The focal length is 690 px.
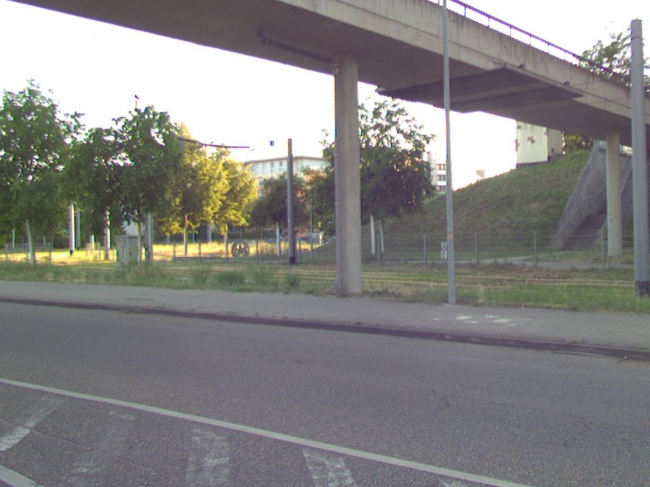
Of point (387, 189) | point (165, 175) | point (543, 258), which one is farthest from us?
point (387, 189)

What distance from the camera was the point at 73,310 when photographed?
16449 millimetres

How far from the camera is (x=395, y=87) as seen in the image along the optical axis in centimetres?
2119

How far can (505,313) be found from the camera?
41.4ft

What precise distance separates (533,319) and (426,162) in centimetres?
2164

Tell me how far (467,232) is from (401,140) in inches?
285

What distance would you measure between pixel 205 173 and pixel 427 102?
34.7 metres

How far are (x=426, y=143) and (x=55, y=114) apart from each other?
56.4 feet

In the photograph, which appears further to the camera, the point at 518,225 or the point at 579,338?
the point at 518,225

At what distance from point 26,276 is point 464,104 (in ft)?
55.5

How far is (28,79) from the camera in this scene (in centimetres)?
2812

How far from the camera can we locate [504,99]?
75.5 feet

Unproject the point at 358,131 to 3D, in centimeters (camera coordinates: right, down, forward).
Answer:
(85, -278, 1742)

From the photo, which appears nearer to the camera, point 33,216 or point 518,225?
point 33,216

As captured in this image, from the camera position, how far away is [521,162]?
4644 cm

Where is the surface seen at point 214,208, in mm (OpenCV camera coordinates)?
(-8793, -2753, 56299)

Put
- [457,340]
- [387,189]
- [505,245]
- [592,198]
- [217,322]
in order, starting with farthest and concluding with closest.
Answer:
[592,198], [505,245], [387,189], [217,322], [457,340]

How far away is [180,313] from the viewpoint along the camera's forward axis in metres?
14.5

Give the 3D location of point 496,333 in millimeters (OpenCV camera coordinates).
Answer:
(2637, 1337, 10467)

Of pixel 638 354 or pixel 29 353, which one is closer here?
pixel 638 354

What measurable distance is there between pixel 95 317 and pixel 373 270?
17.0 metres

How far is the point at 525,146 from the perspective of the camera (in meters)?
46.2

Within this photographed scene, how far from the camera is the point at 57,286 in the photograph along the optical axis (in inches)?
888
